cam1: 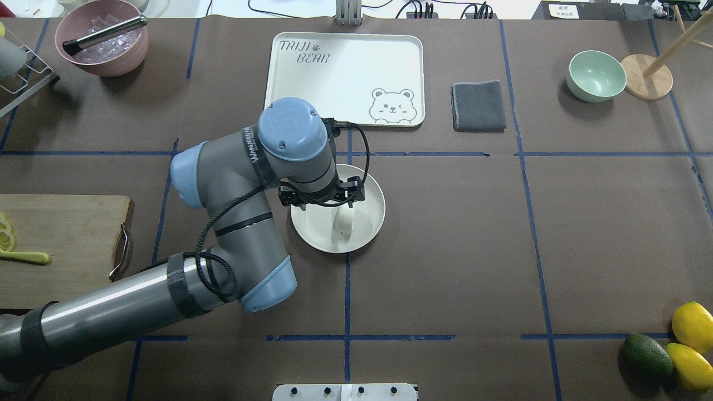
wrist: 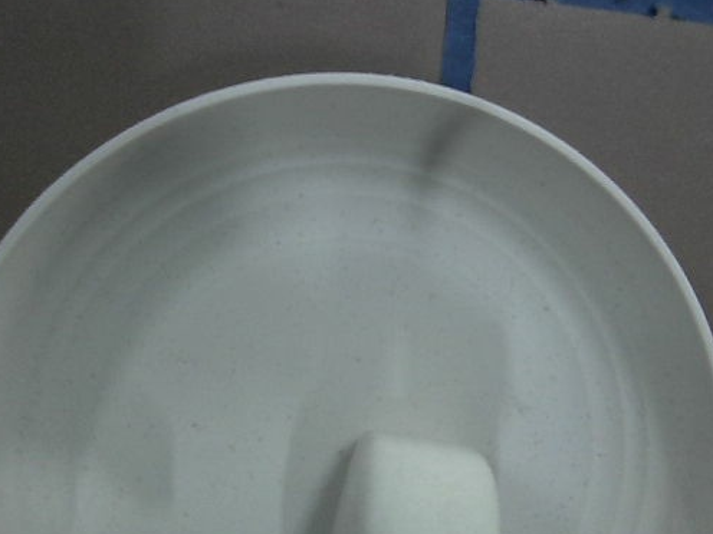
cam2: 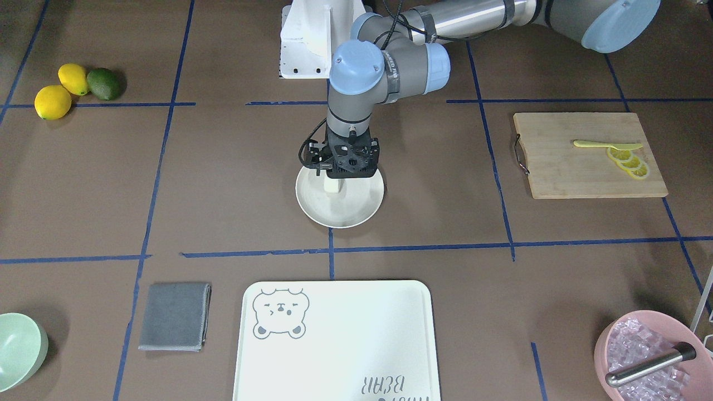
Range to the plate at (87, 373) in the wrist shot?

The distance between the lens and the plate at (87, 373) in the wrist shot is 8.0 inches.

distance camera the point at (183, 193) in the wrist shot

Seen from the camera, the point at (183, 193) in the wrist shot lies at a depth of 7.8 inches.

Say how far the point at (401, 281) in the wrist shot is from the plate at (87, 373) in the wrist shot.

A string stretched from the point at (401, 281) in the wrist shot to the plate at (87, 373) in the wrist shot would measure 3.9 inches.

